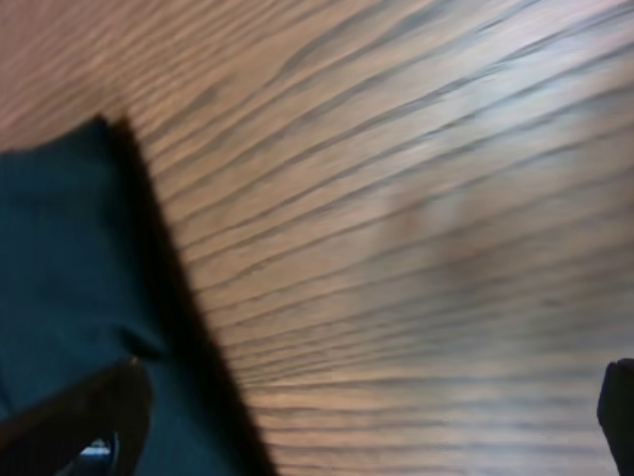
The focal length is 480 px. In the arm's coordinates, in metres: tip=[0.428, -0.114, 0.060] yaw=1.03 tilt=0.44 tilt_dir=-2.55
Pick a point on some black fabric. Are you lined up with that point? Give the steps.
Black fabric: pixel (43, 292)
Going straight down, the gripper lands at: (458, 268)
Offset right in the image: about -0.187 m
Offset up in the image: about -0.036 m
Image right, in the arm's axes = (cos(yaw), sin(yaw)) = (cos(1.03), sin(1.03)) = (0.515, 0.857)
Image up, in the arm's axes = (-sin(yaw), cos(yaw)) = (-0.857, 0.515)
Move = offset right * image right + offset up * image up = -0.187 * (0.515, 0.857) + (-0.036) * (-0.857, 0.515) = (-0.065, -0.179) m
Goal = tip + move = (0.428, -0.114) + (-0.065, -0.179) = (0.363, -0.293) m
Length of the move = sqrt((-0.065)^2 + (-0.179)^2) = 0.190 m
Lined up (within 0.02 m)? 0.190 >= 0.02, so no
